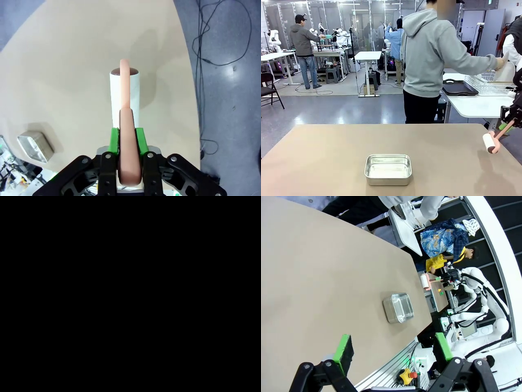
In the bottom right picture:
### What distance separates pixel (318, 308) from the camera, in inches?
About 13.9in.

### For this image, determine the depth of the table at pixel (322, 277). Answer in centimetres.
About 39.1cm.

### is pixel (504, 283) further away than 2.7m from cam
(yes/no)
Yes.

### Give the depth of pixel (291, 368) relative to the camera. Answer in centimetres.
About 23.7cm.

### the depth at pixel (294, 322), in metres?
About 0.282m.

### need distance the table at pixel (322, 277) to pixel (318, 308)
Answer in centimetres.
About 9.4cm.

